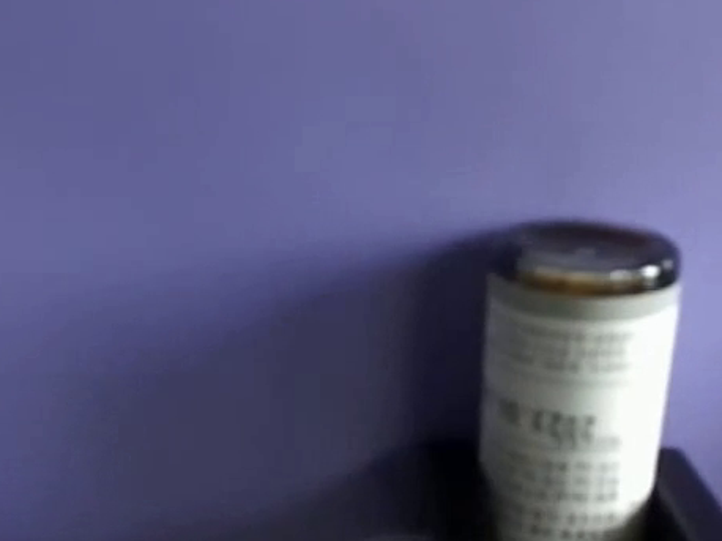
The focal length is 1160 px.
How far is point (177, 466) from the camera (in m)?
0.169
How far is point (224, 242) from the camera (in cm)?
15.7
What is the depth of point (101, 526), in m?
0.172
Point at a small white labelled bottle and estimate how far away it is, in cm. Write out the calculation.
Location: (576, 393)
Edge pixels: (481, 468), (652, 485)
Apparent size = √((652 − 481)² + (485 − 468)²) = 172 px
Actual size ≈ 2.3 cm
Distance = focal length × actual size / apparent size = 1160 × 2.3 / 172 = 15.5 cm
